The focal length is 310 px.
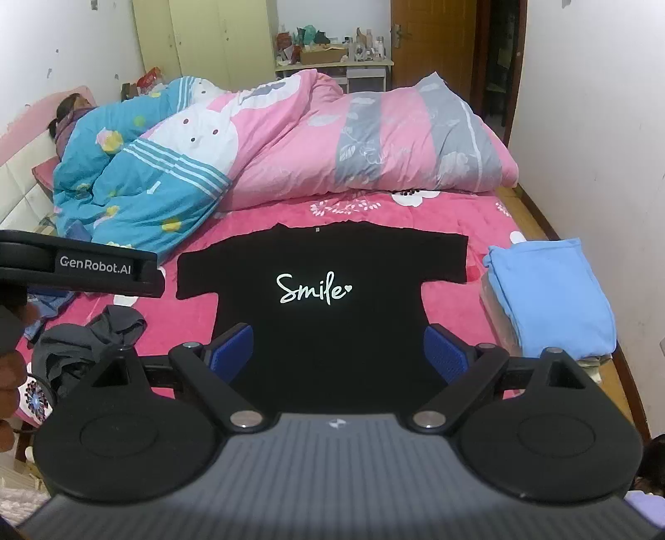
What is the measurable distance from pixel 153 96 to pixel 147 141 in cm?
32.6

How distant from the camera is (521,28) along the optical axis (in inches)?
49.79

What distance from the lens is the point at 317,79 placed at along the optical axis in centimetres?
119.7

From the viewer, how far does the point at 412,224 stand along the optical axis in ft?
2.76

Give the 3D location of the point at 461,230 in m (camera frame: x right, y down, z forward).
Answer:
(0.359, -0.064, 0.817)

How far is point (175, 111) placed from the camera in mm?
1027

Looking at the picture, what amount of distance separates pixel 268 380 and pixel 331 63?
210.9 centimetres

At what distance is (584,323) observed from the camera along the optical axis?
40.3cm

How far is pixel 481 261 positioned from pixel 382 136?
495 millimetres

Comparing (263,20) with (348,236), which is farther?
(263,20)

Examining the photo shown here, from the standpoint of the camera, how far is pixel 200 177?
80.5 cm

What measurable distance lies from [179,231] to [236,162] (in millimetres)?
262

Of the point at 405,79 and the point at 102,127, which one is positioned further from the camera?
the point at 405,79

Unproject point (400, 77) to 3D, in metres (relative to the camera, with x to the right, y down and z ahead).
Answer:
(0.510, -1.371, 2.088)

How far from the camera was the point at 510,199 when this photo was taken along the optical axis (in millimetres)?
1856

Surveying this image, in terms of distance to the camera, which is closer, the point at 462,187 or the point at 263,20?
the point at 462,187

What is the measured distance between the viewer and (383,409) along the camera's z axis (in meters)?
0.48
